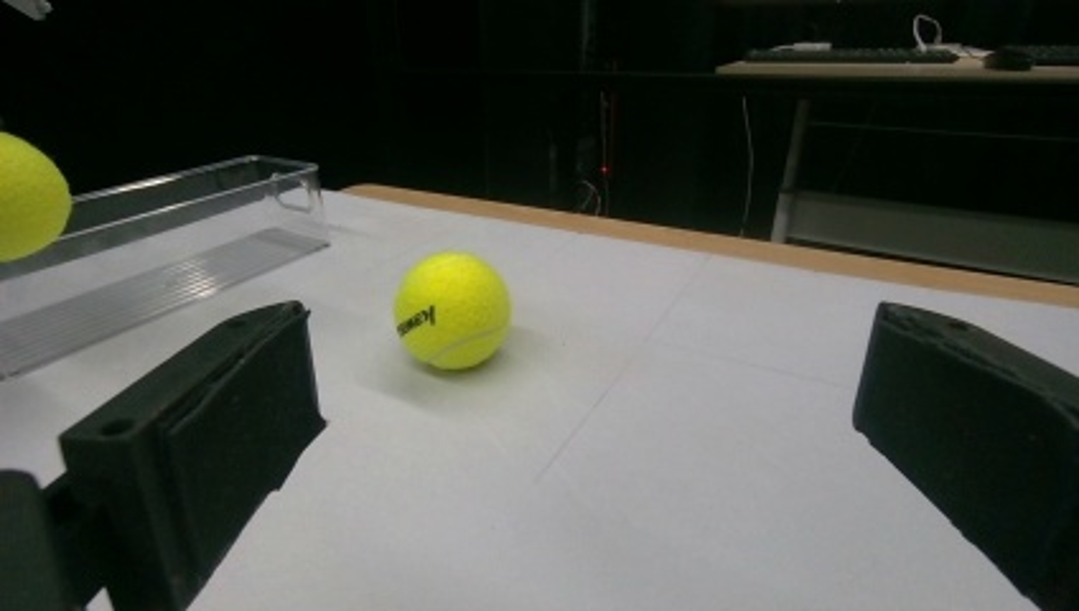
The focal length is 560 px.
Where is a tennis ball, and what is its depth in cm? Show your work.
Pixel: (451, 306)
Edge pixels: (395, 310), (510, 310)
Apparent size = 510 − 395 = 115 px
Real size ≈ 6.1 cm
Distance from the camera = focal length × real size ÷ apparent size = 560 × 6.1 ÷ 115 = 29.7 cm
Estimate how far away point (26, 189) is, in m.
0.269
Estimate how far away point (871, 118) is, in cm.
146.1
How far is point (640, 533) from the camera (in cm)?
21.5
